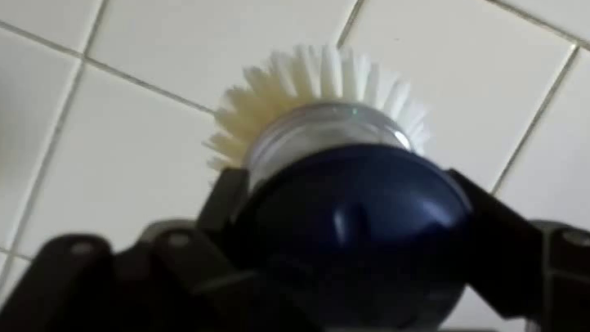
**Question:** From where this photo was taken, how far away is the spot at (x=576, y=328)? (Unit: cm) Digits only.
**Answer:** 9.5

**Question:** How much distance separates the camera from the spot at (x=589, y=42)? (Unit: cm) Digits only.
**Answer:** 31.6

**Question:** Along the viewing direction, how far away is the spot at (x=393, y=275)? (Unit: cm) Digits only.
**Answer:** 14.5

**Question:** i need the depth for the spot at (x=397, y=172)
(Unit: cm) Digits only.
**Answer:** 14.5

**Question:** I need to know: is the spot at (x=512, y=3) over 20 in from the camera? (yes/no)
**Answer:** No.

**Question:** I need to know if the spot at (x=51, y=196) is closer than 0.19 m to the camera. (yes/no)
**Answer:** No.

